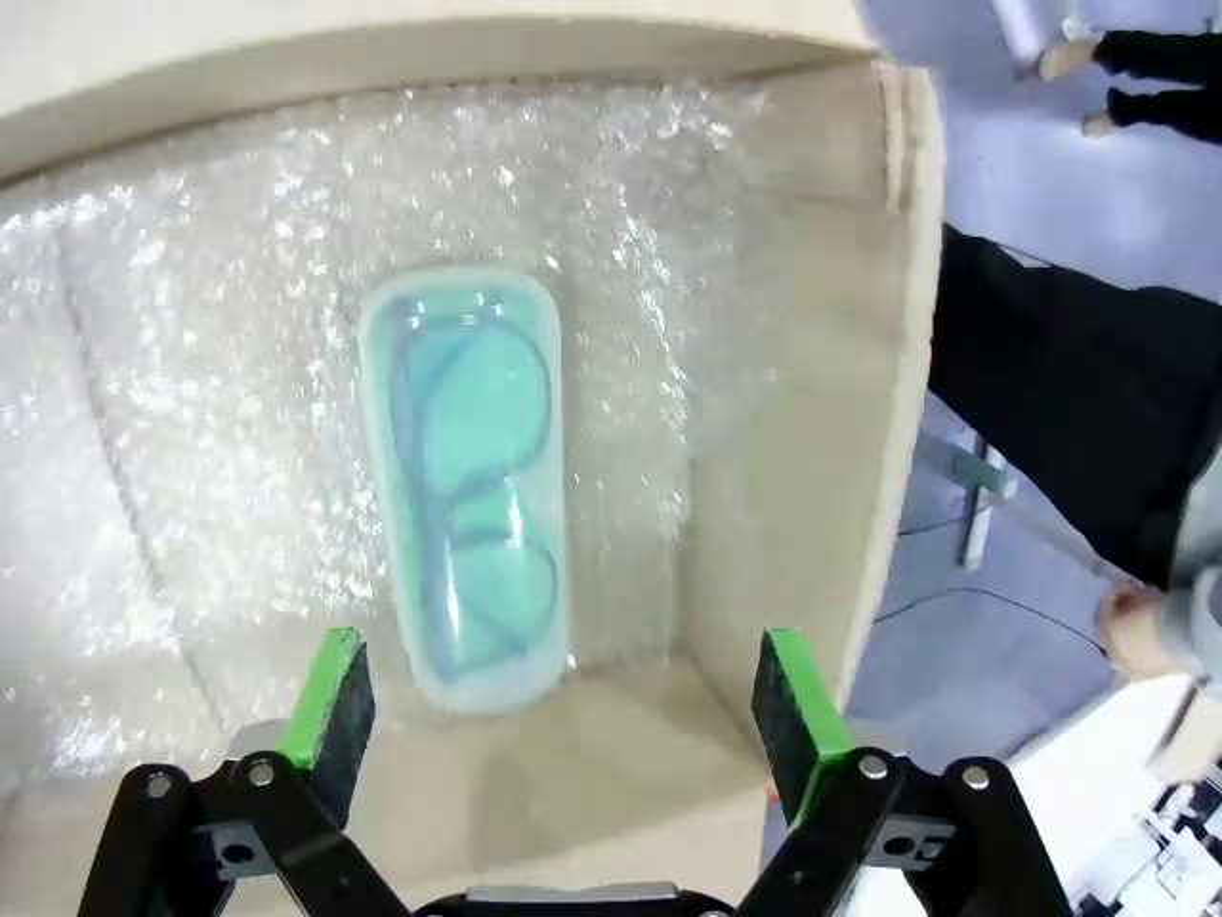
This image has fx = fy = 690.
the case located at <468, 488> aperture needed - 6 cm
